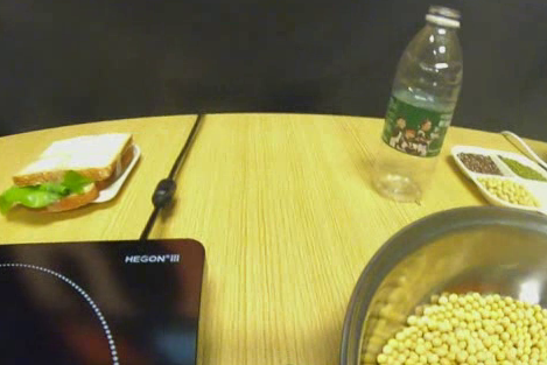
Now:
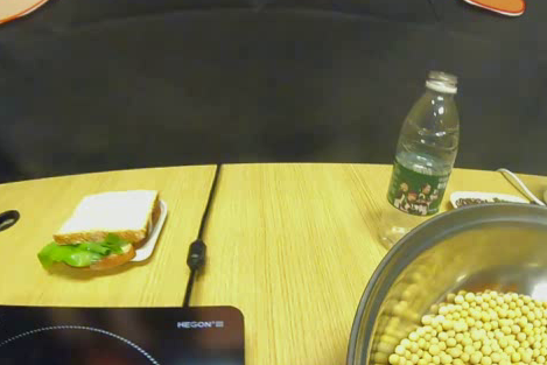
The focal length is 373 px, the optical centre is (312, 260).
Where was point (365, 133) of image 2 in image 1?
[360, 86]
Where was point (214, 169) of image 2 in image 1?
[195, 118]
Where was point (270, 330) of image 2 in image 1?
[240, 275]
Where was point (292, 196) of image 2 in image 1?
[277, 144]
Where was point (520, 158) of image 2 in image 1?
[524, 122]
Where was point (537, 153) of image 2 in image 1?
[541, 118]
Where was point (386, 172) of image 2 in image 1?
[381, 121]
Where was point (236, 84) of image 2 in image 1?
[224, 35]
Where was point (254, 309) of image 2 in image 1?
[224, 250]
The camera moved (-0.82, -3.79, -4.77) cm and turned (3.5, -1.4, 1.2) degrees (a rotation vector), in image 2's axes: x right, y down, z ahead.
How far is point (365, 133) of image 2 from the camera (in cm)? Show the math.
Same point in image 1: (360, 86)
Lens distortion: too large to triangulate
Depth: about 66.2 cm
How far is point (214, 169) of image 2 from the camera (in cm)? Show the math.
Same point in image 1: (195, 118)
Lens distortion: too large to triangulate
Depth: about 56.4 cm
